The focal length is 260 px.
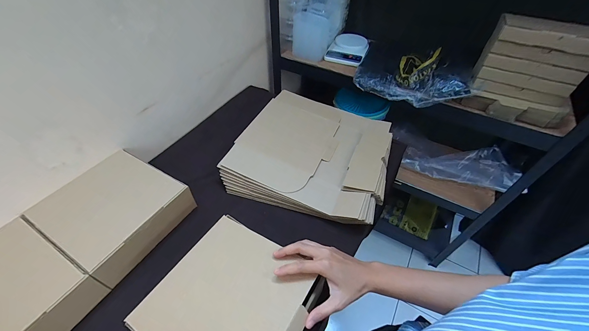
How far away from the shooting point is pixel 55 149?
487 mm

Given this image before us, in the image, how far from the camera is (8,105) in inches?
16.84

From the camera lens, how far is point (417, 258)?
1.30 meters

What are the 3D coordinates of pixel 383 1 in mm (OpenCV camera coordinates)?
(301, -556, 871)

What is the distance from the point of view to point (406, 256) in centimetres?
131.3

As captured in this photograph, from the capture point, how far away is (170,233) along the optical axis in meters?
0.54

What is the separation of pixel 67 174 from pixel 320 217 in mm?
519

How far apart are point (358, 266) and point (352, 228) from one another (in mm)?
167

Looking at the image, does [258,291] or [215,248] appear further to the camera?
[215,248]

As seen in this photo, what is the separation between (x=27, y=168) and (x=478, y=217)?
1251 millimetres

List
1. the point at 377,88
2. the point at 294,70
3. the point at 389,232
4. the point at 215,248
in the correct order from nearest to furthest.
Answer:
the point at 215,248 → the point at 377,88 → the point at 294,70 → the point at 389,232

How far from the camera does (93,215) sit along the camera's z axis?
1.595 feet

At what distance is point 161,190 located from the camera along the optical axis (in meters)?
0.53

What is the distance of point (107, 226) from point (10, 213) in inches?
6.45

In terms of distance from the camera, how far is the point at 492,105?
69.0 cm

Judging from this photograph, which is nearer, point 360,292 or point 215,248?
point 360,292

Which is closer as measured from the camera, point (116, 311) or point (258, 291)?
point (258, 291)

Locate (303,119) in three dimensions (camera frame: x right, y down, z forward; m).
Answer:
(0.026, -0.130, 0.722)

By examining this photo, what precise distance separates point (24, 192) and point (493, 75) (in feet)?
3.51

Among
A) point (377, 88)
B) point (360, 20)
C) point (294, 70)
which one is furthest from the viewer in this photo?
point (360, 20)

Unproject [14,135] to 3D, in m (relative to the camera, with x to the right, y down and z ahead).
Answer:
(-0.482, -0.053, 0.443)

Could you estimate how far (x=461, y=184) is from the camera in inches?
38.82

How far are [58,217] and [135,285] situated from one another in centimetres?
19.3
